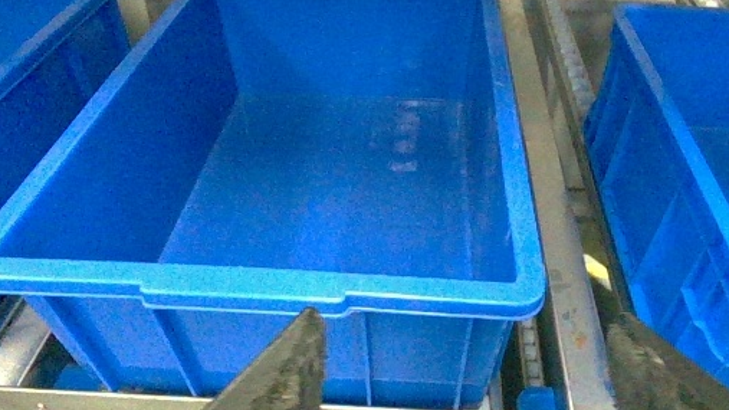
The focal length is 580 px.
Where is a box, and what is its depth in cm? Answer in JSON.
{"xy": [340, 194], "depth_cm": 62.8}
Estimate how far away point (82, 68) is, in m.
0.60
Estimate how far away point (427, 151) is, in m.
0.69
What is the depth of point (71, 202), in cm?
40.5
